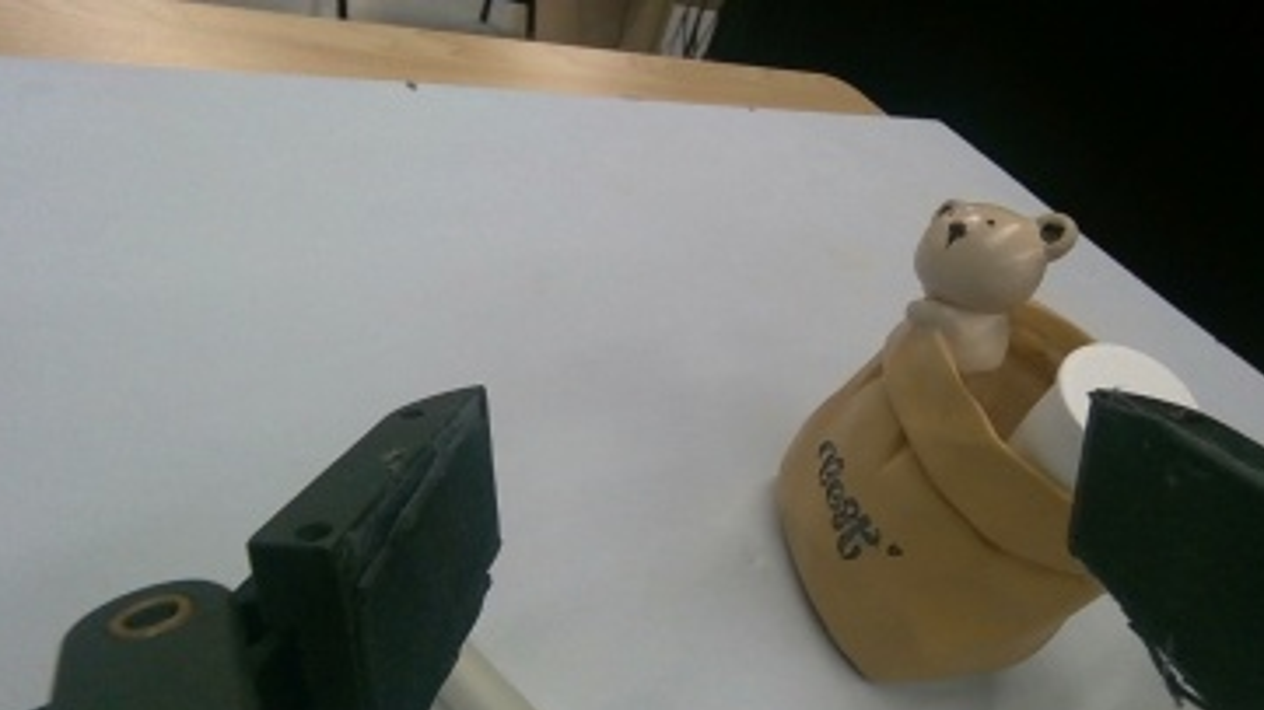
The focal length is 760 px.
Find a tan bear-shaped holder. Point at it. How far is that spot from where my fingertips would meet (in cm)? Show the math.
Where the fingertips would meet: pixel (774, 433), depth ~ 11.2 cm
Tan bear-shaped holder: pixel (922, 515), depth ~ 16.4 cm
Forward = object depth - fingertip depth = 16.4 - 11.2 = 5.2 cm
Right of the fingertips ~ 3.7 cm
Down from the fingertips ~ 1.9 cm
Total distance = sqrt(forward**2 + right**2 + down**2) = sqrt(5.2**2 + 3.7**2 + 1.9**2) = 6.7 cm
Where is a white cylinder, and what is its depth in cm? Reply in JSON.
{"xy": [1101, 365], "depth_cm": 14.0}
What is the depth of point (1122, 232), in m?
0.992
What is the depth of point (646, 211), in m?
0.316
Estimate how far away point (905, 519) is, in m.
0.167
